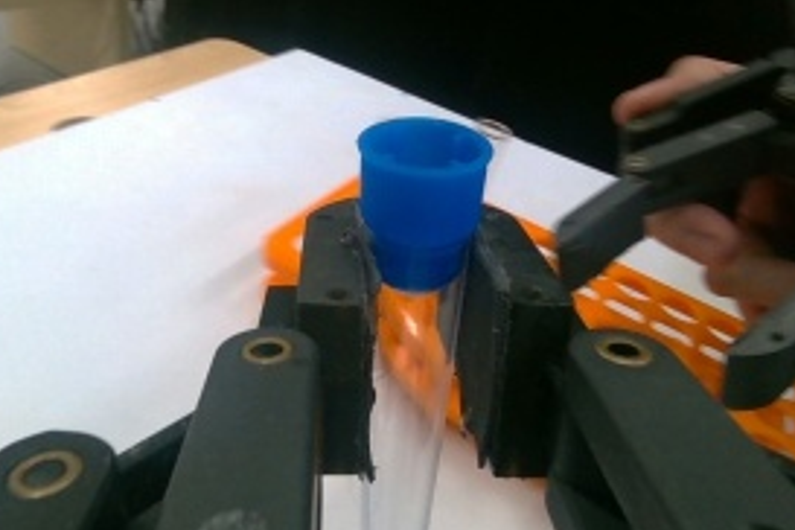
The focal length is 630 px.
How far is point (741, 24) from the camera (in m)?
0.92
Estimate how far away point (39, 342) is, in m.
0.29
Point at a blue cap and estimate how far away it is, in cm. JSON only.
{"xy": [423, 152], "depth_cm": 9.7}
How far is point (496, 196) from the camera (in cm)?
45.5
